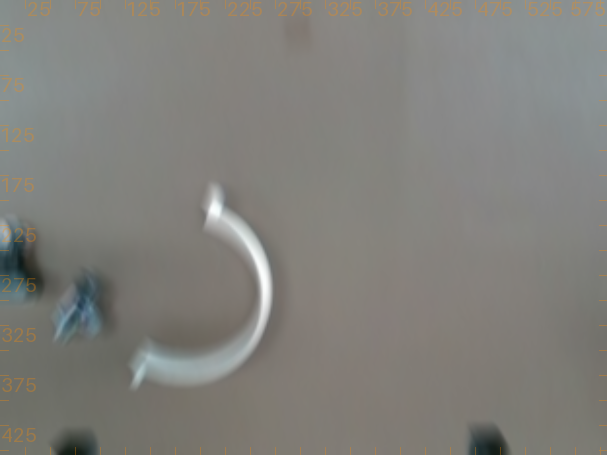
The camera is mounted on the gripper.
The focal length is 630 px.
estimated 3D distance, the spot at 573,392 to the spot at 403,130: 0.31 meters
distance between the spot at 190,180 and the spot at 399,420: 0.31 meters
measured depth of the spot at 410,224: 0.59 meters
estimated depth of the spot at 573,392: 0.61 meters
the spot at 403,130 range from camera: 0.58 meters
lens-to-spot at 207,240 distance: 0.60 meters
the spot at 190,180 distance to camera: 0.59 meters
